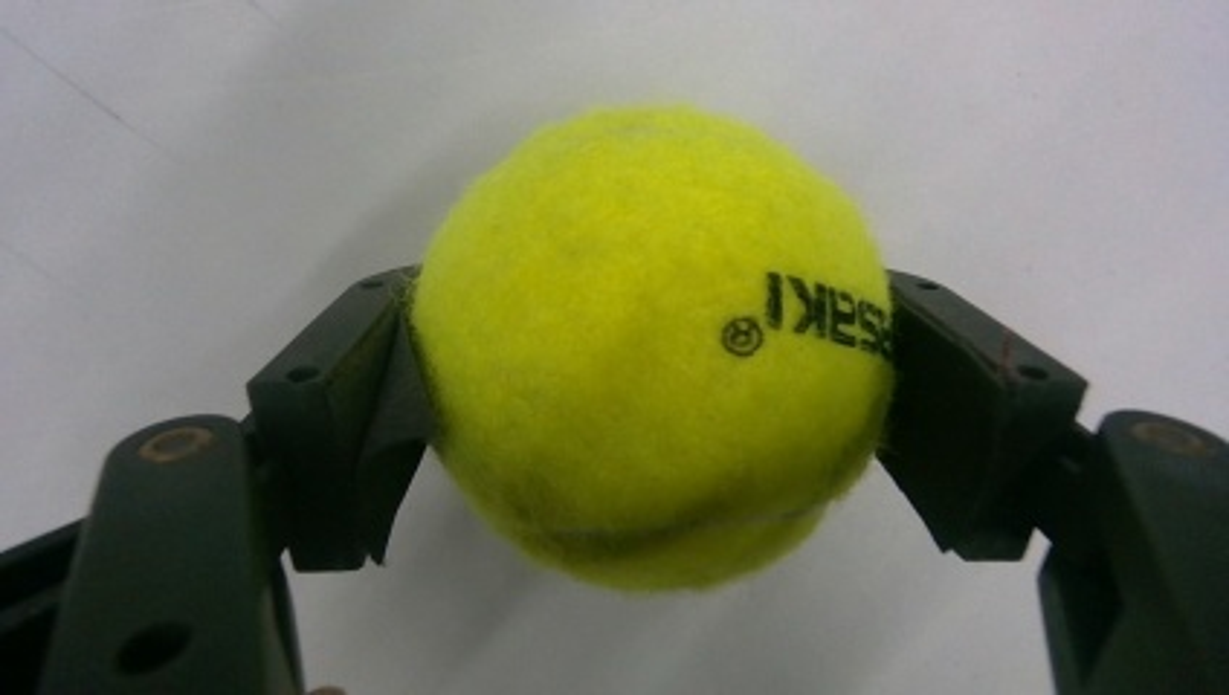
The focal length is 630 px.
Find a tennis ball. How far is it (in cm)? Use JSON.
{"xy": [650, 319], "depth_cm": 7.7}
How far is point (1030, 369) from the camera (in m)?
0.078
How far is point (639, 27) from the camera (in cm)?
11.5
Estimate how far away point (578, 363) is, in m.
0.077
